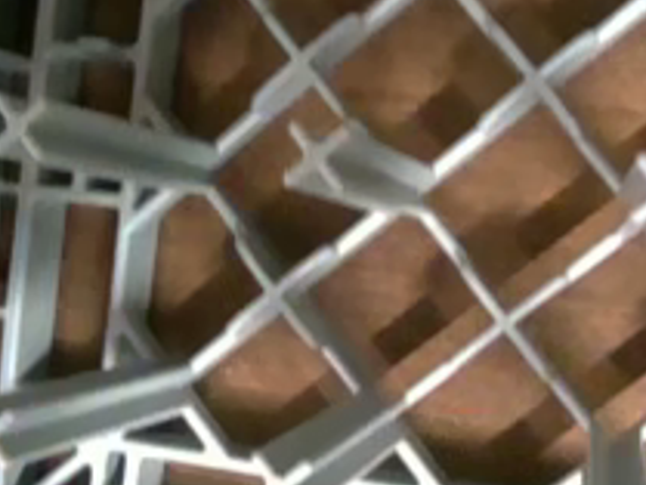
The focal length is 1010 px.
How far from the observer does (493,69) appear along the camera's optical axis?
0.24 metres

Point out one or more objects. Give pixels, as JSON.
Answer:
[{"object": "grey rack", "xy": [619, 186]}]

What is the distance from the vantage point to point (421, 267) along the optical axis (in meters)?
0.25

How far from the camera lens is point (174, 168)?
0.22 meters

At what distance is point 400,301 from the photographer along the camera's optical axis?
24.9 centimetres

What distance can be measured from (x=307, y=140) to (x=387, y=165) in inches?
1.39

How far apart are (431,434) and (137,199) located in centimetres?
9.3

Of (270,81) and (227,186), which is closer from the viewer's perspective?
(270,81)

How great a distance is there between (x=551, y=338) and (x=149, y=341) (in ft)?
0.33

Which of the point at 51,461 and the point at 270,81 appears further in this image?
the point at 51,461

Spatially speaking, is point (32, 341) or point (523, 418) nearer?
point (523, 418)

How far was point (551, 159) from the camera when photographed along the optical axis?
23.9 cm

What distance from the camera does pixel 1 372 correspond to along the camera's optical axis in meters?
0.26

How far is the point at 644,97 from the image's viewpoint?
0.767 ft

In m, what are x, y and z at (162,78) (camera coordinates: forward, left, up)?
(0.258, 0.040, 0.041)

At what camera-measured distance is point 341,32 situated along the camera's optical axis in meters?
0.23

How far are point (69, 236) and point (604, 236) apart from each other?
138 millimetres

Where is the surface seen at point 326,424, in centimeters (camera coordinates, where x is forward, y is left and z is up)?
(18.5, -0.1, -3.4)
